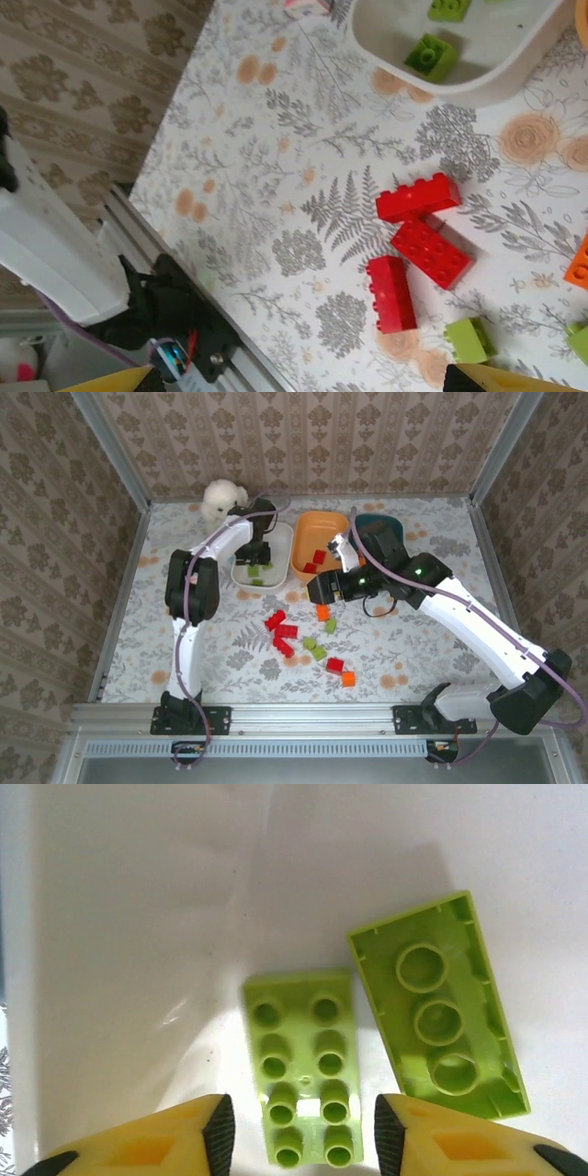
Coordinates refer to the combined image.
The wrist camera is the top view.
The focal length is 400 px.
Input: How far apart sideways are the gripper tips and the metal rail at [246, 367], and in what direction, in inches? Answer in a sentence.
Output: The lateral offset of the metal rail at [246, 367] from the gripper fingertips is 2.4 inches to the left.
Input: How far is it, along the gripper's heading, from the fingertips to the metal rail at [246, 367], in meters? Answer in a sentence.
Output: Along the tool axis, the metal rail at [246, 367] sits beyond the tool tip by 0.279 meters.
